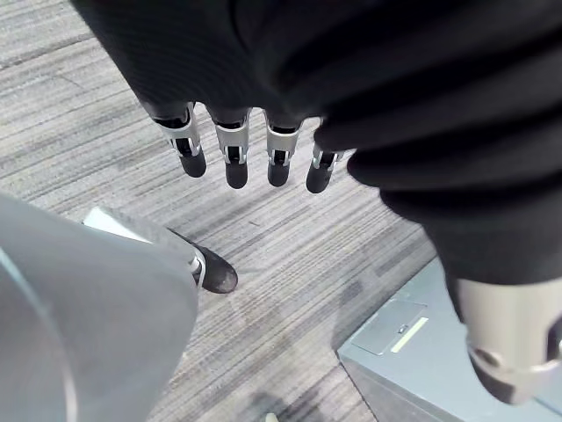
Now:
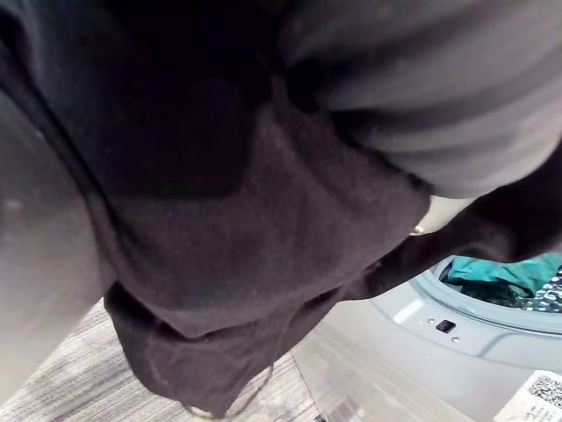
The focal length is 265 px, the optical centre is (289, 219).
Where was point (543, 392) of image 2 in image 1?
out of view
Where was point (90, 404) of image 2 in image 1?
out of view
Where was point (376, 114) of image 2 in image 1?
moved
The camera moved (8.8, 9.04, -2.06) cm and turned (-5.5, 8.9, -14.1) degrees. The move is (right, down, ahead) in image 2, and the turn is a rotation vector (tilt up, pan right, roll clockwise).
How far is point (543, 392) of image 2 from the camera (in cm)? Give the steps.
Same point in image 1: out of view, so can't triangulate
Depth by eye ≈ 19.6 cm
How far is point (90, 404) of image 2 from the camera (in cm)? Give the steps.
Same point in image 1: out of view, so can't triangulate
Depth by eye ≈ 56.0 cm
